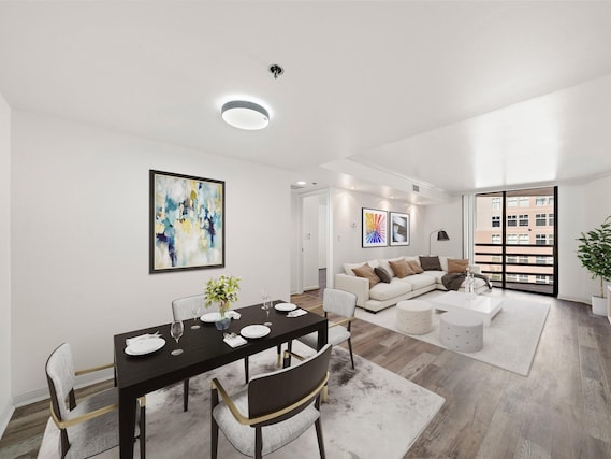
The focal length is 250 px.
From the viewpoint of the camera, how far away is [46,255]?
2311 millimetres

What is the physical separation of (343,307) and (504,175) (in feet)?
15.0

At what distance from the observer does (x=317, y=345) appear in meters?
2.19

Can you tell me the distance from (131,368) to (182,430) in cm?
79

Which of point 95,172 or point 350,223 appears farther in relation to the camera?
point 350,223

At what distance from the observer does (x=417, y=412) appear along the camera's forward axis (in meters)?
1.95

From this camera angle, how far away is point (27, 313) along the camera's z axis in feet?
7.40

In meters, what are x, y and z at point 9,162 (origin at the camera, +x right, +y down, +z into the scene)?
(-2.40, -0.54, 2.17)

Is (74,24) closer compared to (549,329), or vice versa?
(74,24)

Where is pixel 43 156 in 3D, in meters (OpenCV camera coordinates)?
(-2.28, -0.64, 2.31)

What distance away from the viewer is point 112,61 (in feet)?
5.25

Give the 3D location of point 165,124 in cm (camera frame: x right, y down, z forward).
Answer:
(-132, -101, 245)

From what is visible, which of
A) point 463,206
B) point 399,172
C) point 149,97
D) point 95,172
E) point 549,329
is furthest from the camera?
point 463,206

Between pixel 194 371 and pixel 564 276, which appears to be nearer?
pixel 194 371

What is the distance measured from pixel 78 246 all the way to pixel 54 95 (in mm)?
1273

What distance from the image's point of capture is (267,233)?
3.78m

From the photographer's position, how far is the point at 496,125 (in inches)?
102

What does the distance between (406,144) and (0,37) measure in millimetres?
3615

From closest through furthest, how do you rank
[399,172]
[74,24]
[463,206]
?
[74,24] < [399,172] < [463,206]

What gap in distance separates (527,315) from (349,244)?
134 inches

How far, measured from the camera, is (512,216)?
20.1ft

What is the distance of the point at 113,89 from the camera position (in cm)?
191

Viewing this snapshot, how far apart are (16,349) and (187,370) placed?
1.90 m
